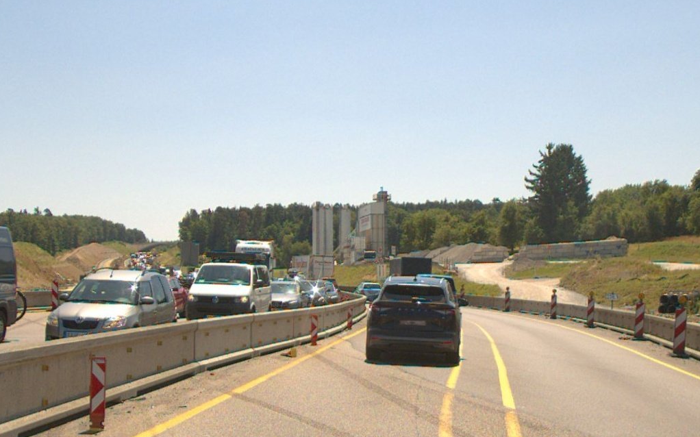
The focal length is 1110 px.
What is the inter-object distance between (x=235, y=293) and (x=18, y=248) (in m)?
7.67

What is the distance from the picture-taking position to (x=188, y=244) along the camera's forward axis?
77613mm

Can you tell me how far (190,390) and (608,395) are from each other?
5908 mm

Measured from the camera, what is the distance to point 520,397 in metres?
14.8

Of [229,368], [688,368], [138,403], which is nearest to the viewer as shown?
[138,403]

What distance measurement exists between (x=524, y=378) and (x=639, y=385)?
185 centimetres

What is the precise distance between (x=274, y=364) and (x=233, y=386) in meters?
4.32

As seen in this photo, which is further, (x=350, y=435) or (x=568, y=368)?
(x=568, y=368)

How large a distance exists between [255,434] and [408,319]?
971cm

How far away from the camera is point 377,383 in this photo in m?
16.2

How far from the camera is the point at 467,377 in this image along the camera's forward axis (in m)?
17.8

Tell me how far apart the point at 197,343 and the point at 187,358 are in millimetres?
833

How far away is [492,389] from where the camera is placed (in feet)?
51.8

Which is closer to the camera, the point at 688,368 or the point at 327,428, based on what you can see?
the point at 327,428

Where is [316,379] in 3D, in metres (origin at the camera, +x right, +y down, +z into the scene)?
(-0.50, 2.32, 16.65)

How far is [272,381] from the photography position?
16163 mm

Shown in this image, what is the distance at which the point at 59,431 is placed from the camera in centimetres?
1065

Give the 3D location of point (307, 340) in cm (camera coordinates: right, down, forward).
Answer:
(-102, 279, 2654)

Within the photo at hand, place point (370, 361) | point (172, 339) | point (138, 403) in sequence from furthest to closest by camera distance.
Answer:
point (370, 361) → point (172, 339) → point (138, 403)

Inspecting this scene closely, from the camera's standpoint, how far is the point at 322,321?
1151 inches

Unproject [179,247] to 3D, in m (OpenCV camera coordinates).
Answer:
(-11.88, 1.94, 77.27)

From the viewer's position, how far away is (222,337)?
19221 mm

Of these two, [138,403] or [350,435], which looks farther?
[138,403]
